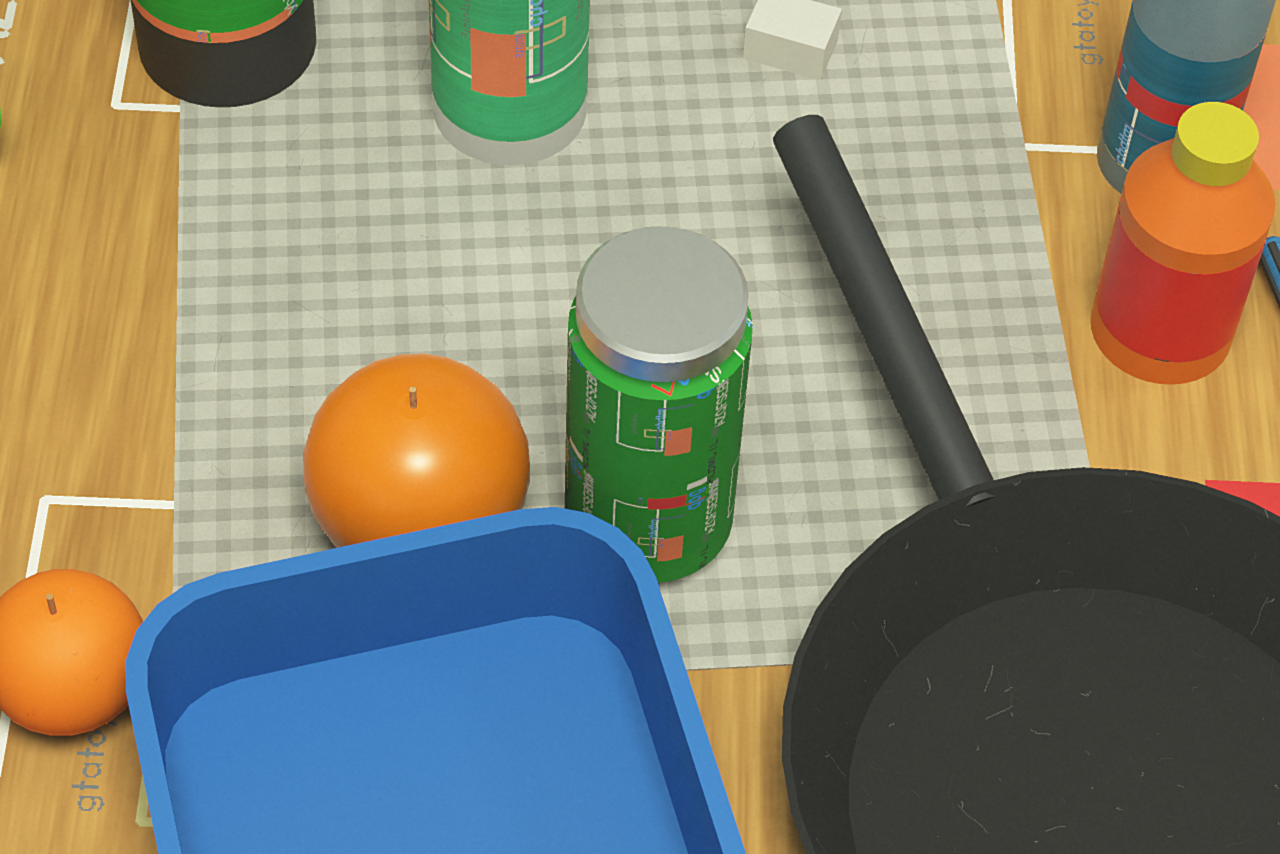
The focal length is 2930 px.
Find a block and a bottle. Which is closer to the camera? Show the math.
Block: at (793, 35), depth ≈ 124.2 cm
Bottle: at (1184, 249), depth ≈ 110.0 cm
Comparison: 110.0 < 124.2
Closer: bottle
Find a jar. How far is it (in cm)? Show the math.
Pixel: (658, 393)
Endpoints: (567, 394), (743, 412)
Span in the image = √((743 − 567)² + (412 − 394)²) = 177 px
Actual span ≈ 6.2 cm
Depth = focal length × actual span ÷ span in the image = 2930 × 6.2 ÷ 177 = 102.6 cm
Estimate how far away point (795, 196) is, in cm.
121.6
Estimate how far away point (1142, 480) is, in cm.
108.6
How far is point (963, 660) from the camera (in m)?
1.085
